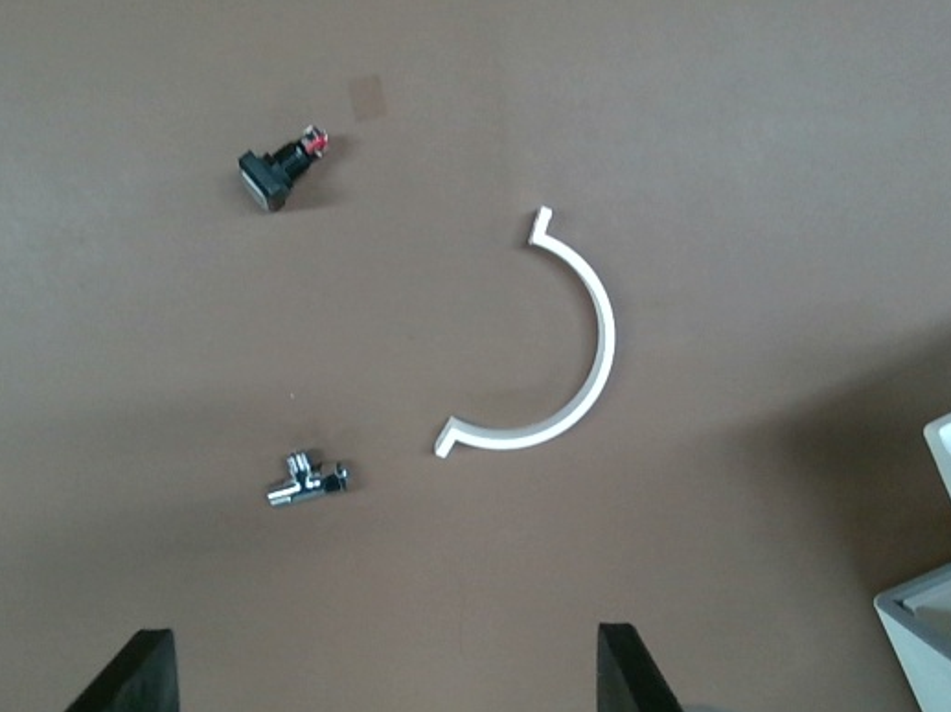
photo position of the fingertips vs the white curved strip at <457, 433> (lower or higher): lower
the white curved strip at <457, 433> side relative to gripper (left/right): right
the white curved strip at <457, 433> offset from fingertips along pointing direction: 35.9 cm
